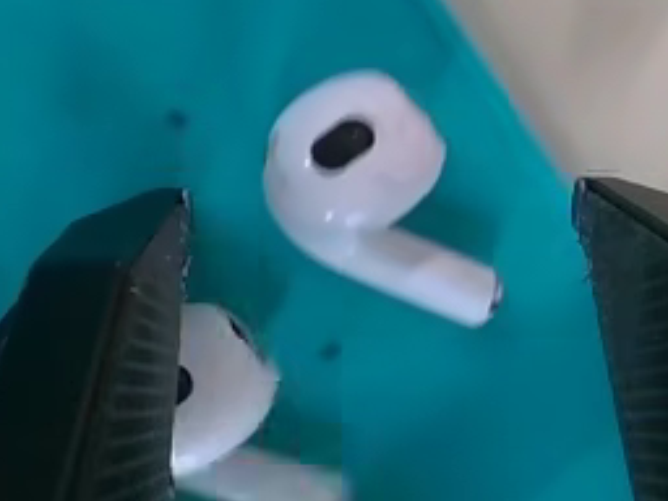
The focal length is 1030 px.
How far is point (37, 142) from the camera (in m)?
0.12
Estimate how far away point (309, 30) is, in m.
0.12
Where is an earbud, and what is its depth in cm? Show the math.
Location: (356, 155)
Edges: (320, 85), (407, 301)
Apparent span = sqrt((407 - 320)**2 + (301 - 85)**2) = 233 px
Real span ~ 2.7 cm
Depth = focal length * real span / apparent span = 1030 * 2.7 / 233 = 11.9 cm
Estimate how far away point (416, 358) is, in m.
0.13
